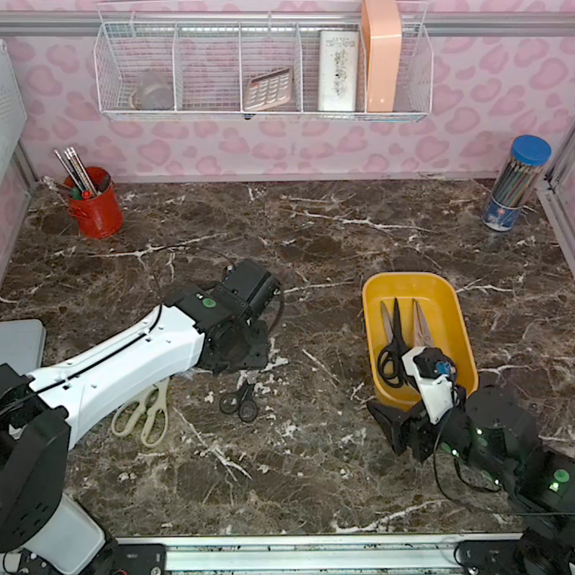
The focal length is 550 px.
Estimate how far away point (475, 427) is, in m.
0.622
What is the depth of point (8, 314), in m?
1.022
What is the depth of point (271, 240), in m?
1.130
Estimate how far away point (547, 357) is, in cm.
95.6
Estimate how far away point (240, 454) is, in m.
0.856
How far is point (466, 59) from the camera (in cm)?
105.4
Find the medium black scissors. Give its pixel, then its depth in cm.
(240, 402), 90.5 cm
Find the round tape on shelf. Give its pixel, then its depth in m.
(150, 96), 0.952 m
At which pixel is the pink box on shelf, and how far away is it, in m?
(381, 20), 0.829 m
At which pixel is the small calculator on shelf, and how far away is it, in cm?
(272, 89), 95.7 cm
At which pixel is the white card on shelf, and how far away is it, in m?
(337, 68), 0.944 m
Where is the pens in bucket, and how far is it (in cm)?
(83, 187), 110.2 cm
